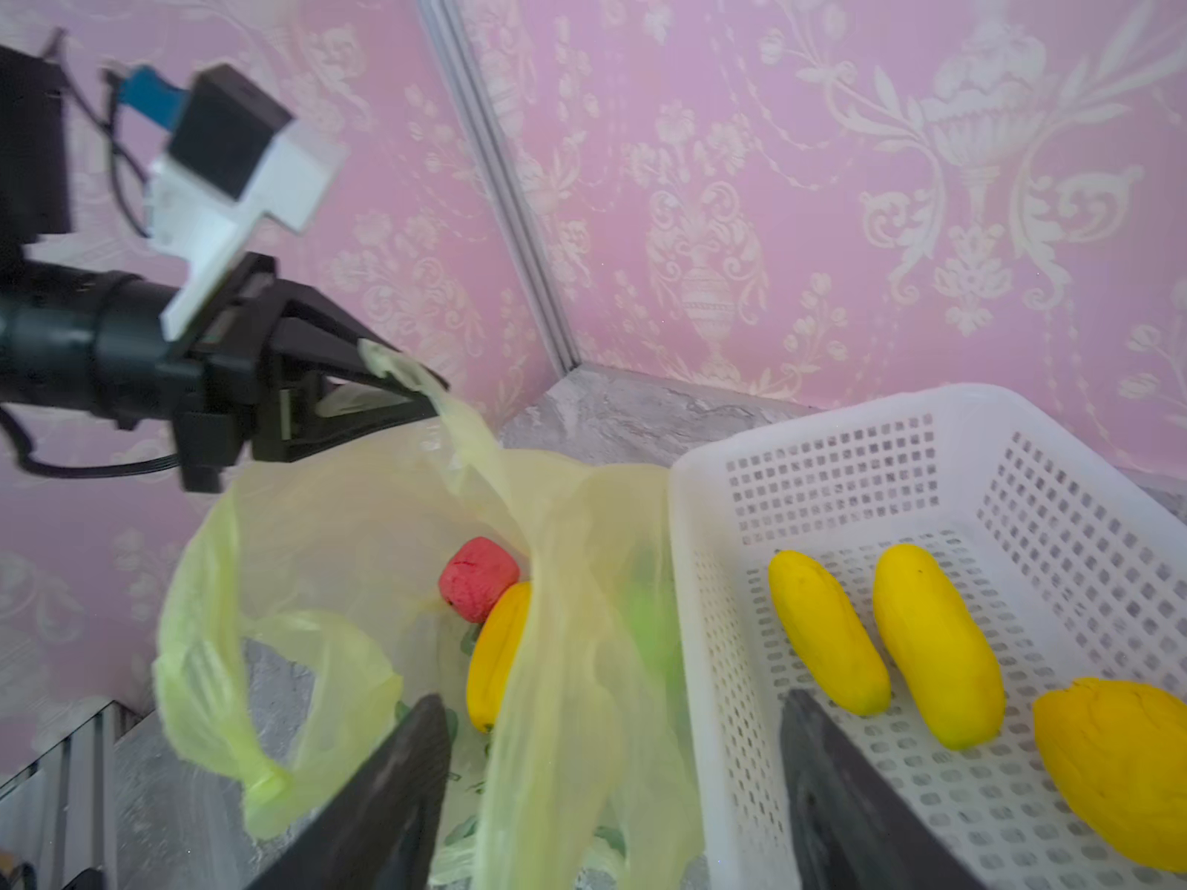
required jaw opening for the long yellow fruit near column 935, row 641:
0.052 m
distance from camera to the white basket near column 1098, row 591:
0.297 m
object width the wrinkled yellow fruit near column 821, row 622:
0.047 m
